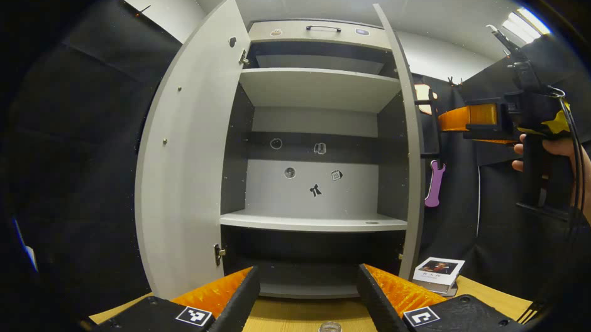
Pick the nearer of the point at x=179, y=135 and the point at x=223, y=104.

the point at x=179, y=135

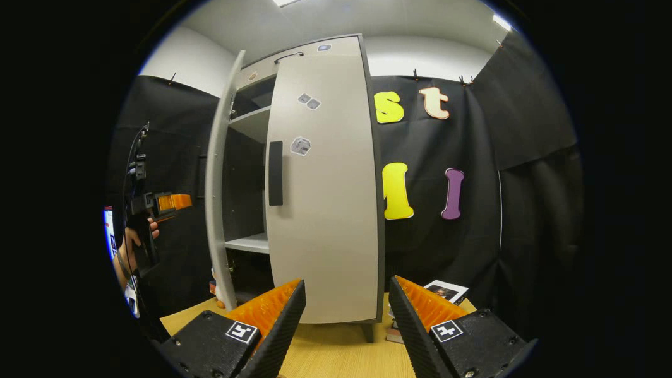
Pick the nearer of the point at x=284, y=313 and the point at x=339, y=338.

the point at x=284, y=313

